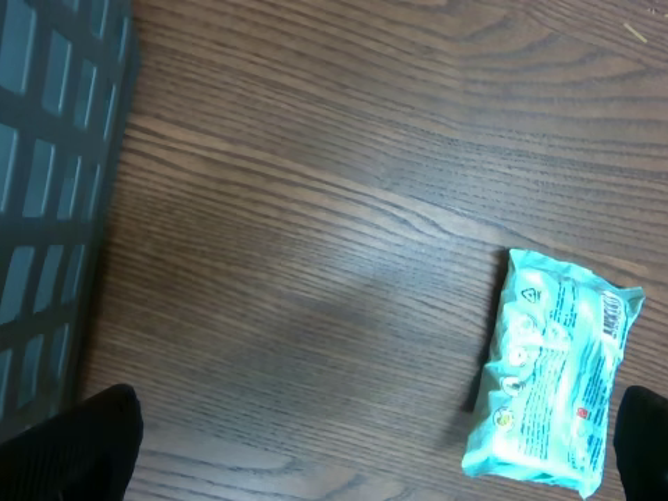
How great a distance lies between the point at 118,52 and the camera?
0.764 ft

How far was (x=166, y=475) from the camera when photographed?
265 mm

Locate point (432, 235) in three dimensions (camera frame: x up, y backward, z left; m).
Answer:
(0.009, -0.264, -0.058)

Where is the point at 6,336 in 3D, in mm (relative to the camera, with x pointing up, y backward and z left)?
(-32, -179, 123)

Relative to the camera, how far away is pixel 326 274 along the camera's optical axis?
264mm

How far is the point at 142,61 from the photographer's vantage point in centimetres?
26.3

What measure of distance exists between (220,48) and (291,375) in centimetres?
19.1

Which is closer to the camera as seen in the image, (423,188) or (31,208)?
(31,208)

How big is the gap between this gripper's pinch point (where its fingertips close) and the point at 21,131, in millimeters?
153

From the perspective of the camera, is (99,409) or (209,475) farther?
(209,475)

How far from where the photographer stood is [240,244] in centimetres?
26.3

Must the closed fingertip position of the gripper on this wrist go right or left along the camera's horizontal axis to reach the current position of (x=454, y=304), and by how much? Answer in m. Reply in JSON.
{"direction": "right", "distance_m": 0.065}

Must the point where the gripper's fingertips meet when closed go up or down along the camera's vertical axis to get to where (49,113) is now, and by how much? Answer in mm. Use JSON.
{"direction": "up", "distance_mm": 86}

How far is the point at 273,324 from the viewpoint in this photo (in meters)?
0.26

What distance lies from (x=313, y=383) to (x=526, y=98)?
0.21 metres

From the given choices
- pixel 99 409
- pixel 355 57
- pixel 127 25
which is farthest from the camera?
pixel 355 57

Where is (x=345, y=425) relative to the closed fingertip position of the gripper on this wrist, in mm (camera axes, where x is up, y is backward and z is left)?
(-68, -170, 0)

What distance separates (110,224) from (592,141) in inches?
11.33

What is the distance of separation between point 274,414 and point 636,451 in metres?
0.21

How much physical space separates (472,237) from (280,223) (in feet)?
0.37

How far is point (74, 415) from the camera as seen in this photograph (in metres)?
0.08

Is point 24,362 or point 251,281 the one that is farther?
point 251,281

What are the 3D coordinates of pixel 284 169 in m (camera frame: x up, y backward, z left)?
(0.047, -0.263, 0.028)

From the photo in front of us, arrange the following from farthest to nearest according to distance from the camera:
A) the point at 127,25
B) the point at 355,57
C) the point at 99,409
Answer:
the point at 355,57 > the point at 127,25 > the point at 99,409

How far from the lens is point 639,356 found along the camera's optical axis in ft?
0.87

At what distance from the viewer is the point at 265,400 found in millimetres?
264
